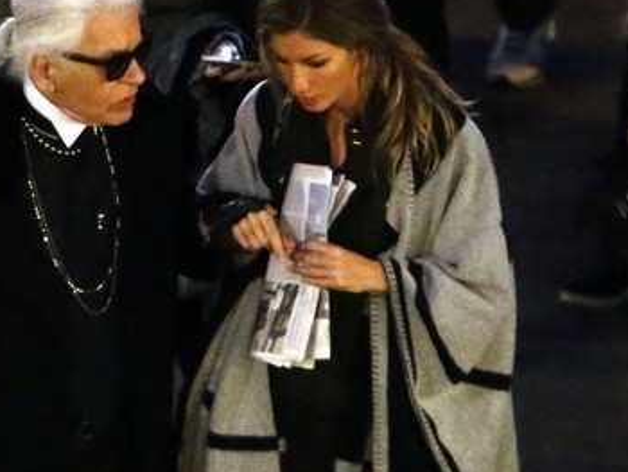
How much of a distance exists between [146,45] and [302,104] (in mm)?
297

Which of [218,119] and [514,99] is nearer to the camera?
[218,119]

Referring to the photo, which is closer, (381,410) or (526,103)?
(381,410)

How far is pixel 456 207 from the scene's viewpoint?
7.13m

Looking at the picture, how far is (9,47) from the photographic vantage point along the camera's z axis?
275 inches

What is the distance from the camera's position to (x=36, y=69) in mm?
6885

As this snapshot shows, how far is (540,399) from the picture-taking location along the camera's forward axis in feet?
37.1

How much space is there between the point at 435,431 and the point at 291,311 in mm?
395

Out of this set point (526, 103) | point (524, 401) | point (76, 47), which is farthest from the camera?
point (526, 103)

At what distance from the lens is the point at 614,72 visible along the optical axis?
49.9 feet

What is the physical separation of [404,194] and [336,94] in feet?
0.95

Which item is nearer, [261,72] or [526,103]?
[261,72]

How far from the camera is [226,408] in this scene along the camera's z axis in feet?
24.2

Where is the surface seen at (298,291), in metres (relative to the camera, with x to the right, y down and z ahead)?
(-0.03, 0.10, 7.16)

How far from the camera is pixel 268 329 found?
23.6ft

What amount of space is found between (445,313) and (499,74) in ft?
25.5

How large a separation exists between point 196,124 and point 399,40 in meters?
1.15

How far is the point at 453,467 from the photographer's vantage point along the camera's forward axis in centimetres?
743

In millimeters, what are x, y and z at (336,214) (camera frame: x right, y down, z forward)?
(40, -38, 7176)

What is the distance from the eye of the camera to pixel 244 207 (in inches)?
282

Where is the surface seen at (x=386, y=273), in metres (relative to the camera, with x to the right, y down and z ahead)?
(0.13, 0.07, 7.09)

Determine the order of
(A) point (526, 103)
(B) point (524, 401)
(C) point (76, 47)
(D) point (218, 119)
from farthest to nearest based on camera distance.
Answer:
(A) point (526, 103), (B) point (524, 401), (D) point (218, 119), (C) point (76, 47)

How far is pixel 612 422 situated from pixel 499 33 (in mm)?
4721
